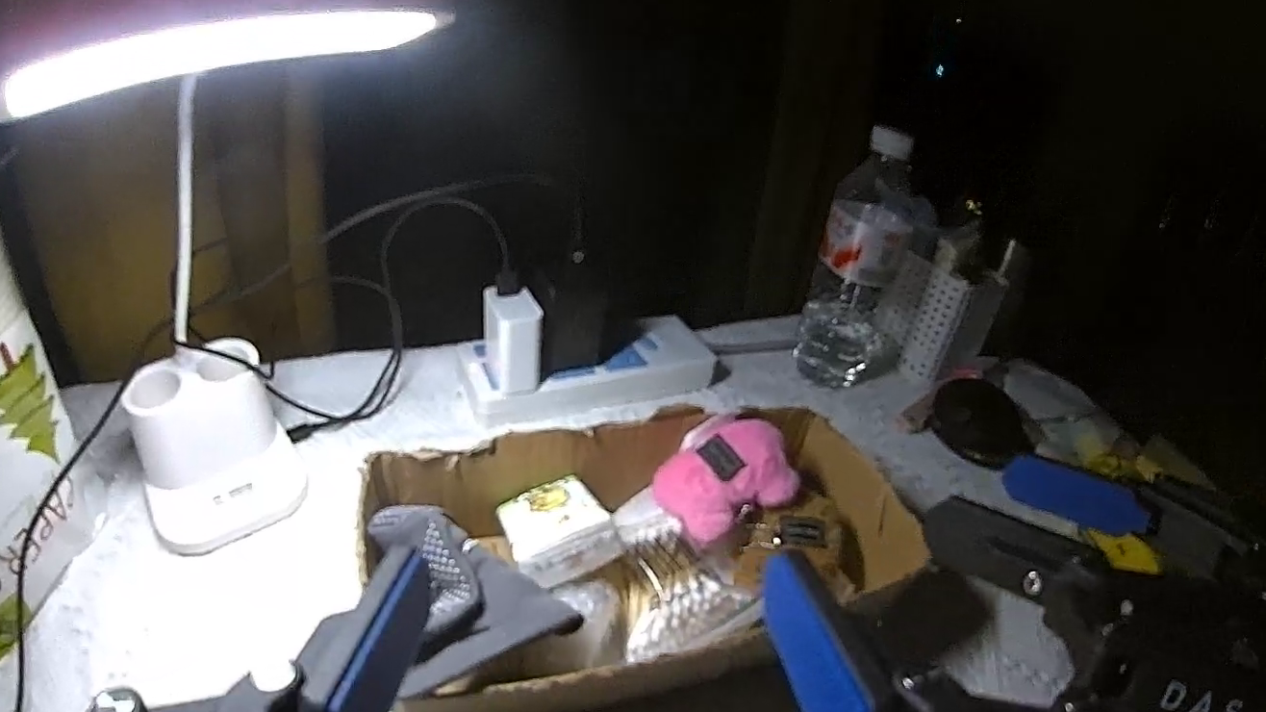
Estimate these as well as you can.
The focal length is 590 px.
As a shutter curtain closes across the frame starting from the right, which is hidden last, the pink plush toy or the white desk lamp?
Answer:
the white desk lamp
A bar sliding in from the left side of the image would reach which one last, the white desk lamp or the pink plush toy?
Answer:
the pink plush toy
